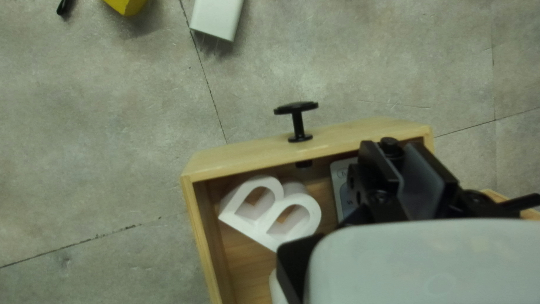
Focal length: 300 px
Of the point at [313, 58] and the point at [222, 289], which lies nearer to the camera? point at [222, 289]
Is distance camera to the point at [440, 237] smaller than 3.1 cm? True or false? false
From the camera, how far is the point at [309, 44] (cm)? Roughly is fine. 30
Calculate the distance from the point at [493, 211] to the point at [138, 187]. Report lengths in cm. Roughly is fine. 30
